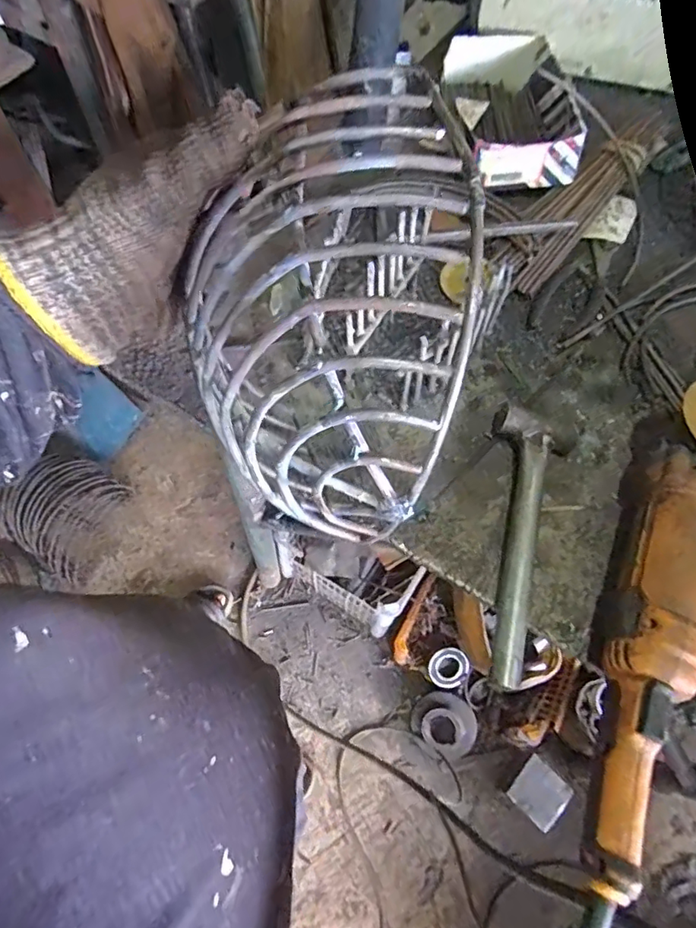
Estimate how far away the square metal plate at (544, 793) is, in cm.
106.0
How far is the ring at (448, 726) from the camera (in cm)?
116.3
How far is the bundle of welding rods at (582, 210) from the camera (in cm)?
63.4
